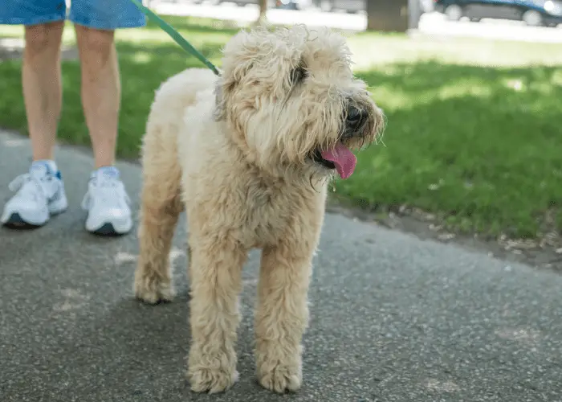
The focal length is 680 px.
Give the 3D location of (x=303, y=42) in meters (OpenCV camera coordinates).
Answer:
(0.08, -0.58, 2.48)

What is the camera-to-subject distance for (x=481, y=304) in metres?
3.64

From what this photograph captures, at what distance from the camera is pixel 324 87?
2.42 meters

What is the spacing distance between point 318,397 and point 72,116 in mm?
5225

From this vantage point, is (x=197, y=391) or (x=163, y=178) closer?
(x=197, y=391)

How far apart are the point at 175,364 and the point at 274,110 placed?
1231 millimetres

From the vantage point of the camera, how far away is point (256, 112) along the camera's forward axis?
246cm

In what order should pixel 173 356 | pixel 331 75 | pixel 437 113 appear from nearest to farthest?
pixel 331 75 → pixel 173 356 → pixel 437 113

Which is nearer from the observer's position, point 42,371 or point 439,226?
point 42,371

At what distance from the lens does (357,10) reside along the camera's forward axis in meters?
28.9

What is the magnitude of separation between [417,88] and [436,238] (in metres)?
4.20

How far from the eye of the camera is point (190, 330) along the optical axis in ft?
10.7

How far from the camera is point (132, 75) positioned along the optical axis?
353 inches

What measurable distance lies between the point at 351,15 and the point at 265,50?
26.3 meters

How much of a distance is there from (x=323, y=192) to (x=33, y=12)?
90.9 inches

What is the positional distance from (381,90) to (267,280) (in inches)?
225

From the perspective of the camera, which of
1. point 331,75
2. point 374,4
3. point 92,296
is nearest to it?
point 331,75

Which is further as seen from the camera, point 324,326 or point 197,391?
point 324,326

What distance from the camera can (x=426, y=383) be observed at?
113 inches

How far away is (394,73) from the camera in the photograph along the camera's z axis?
941cm

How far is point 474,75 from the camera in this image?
9250mm

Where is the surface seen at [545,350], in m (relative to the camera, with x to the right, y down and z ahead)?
(1.22, 0.69, 3.15)

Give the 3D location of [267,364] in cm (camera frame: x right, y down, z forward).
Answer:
(-5, 67, 279)
